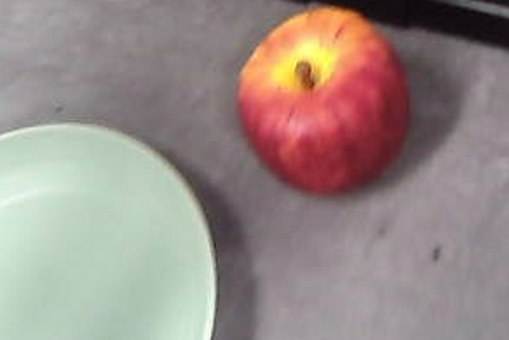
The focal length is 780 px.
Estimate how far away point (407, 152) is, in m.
0.354
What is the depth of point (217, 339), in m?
0.347
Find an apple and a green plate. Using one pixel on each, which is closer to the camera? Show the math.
Apple: at (321, 82), depth ≈ 31.2 cm
Green plate: at (32, 292), depth ≈ 39.0 cm
Depths: 31.2 < 39.0
Closer to the camera: apple
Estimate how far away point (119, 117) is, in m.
0.420
